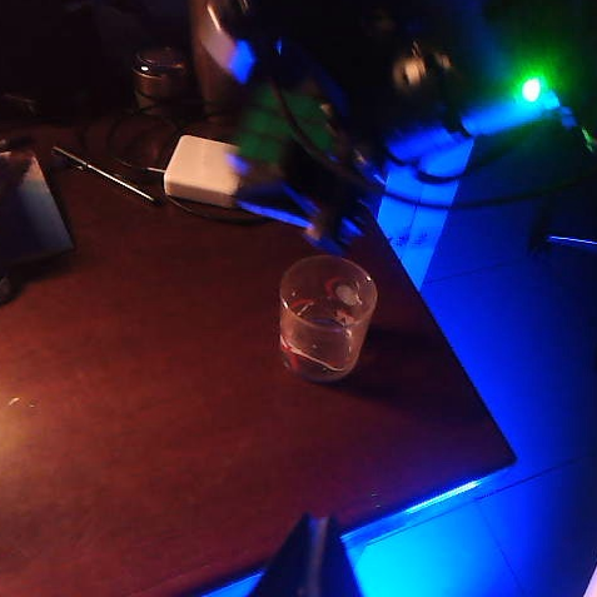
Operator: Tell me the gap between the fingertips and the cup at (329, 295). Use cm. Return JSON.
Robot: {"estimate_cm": 40.5}
